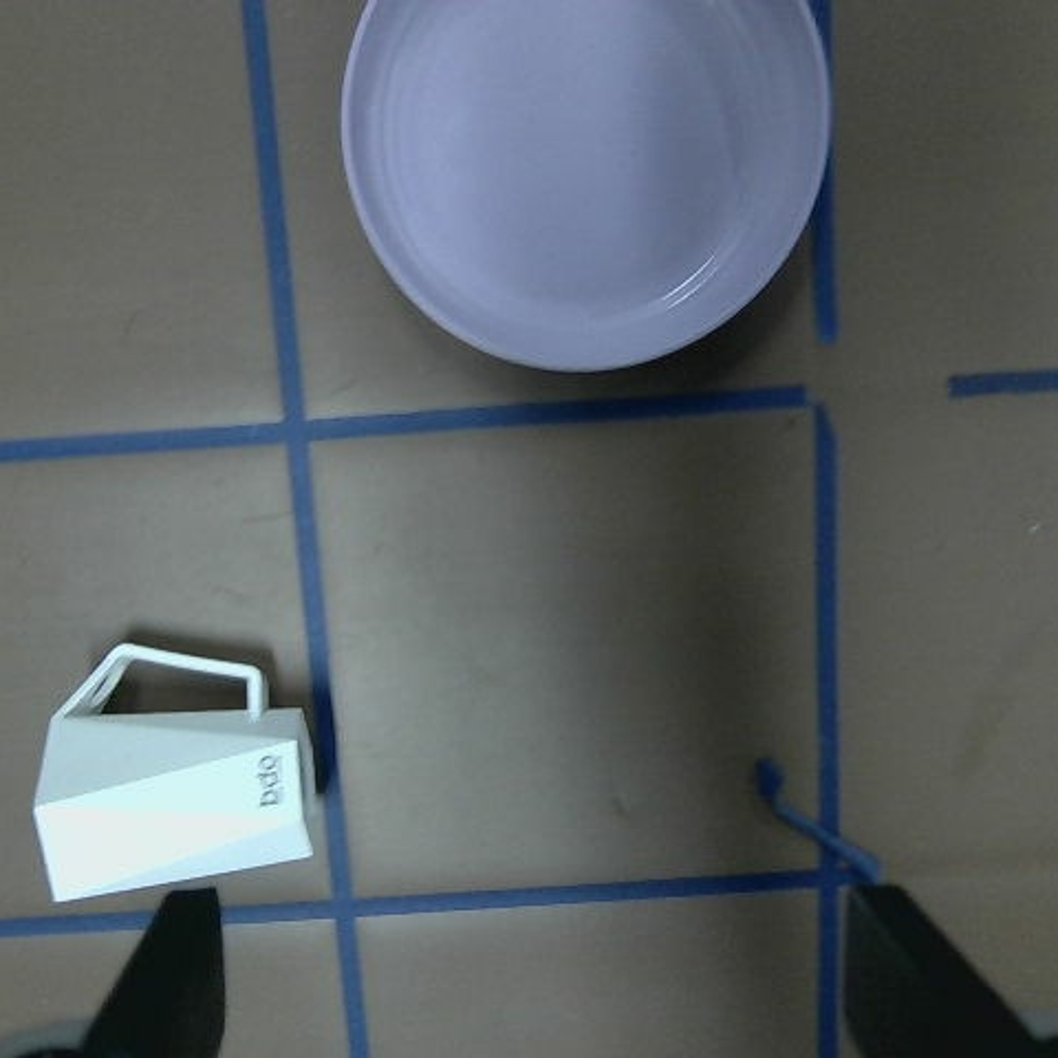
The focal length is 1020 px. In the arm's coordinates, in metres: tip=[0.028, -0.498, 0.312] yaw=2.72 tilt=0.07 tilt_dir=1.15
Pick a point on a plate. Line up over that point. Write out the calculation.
Plate: at (583, 177)
Spot straight below the gripper: (486, 536)
Error right in the picture ≈ 0.042 m
Error up in the picture ≈ 0.158 m
Picture right, in the arm's axes = (cos(yaw), sin(yaw)) = (cos(2.72), sin(2.72)) = (-0.912, 0.409)
Picture up, in the arm's axes = (-sin(yaw), cos(yaw)) = (-0.409, -0.912)
Move = error right * picture right + error up * picture up = 0.042 * (-0.912, 0.409) + 0.158 * (-0.409, -0.912) = (-0.103, -0.127) m
Goal = tip + move = (0.028, -0.498) + (-0.103, -0.127) = (-0.075, -0.625) m
Distance to move = sqrt((-0.103)^2 + (-0.127)^2) = 0.164 m
Lined up before the move (within 0.02 m)? 0.164 >= 0.02, so no
